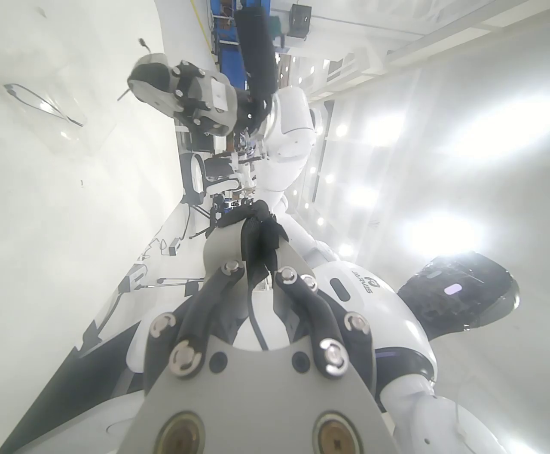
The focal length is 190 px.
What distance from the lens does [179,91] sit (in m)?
0.223

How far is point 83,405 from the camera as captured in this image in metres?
0.389

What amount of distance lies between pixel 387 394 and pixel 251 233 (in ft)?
1.457

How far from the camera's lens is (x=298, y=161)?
0.401m

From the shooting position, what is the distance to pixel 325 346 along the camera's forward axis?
2.40 inches

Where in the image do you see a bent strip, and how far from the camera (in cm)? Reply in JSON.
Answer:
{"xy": [43, 103], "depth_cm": 24.9}

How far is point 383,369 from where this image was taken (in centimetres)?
35.7

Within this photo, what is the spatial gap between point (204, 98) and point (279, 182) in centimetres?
24.4

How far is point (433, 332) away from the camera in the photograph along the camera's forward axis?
0.482 meters

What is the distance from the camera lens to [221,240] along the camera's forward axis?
113mm

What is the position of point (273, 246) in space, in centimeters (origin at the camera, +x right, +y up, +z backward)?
(0.5, -1.3, -11.4)

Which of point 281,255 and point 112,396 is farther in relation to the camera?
point 112,396

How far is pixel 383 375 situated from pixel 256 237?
423mm

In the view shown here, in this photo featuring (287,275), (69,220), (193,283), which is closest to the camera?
(287,275)

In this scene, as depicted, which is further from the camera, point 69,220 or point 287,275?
point 69,220

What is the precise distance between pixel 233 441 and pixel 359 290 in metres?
0.455

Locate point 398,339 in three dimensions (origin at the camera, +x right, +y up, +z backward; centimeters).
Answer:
(26.2, -22.2, -37.5)

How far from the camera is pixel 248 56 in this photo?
0.572 ft
